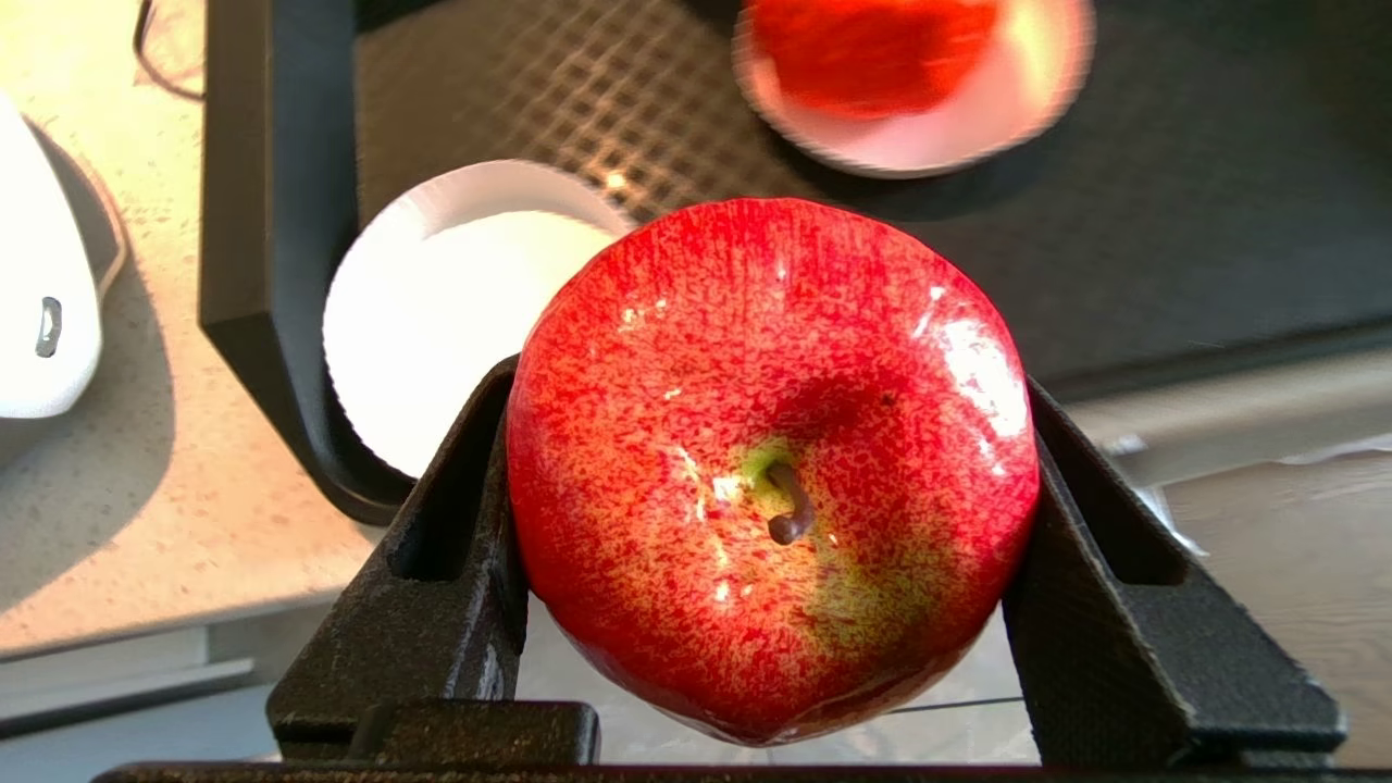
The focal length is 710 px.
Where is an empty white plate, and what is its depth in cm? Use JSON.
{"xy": [435, 305], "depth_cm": 22.7}
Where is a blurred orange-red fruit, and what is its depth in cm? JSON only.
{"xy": [870, 42], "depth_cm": 21.0}
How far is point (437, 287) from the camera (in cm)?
22.9
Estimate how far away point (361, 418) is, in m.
0.215
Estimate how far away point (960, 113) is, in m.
0.231
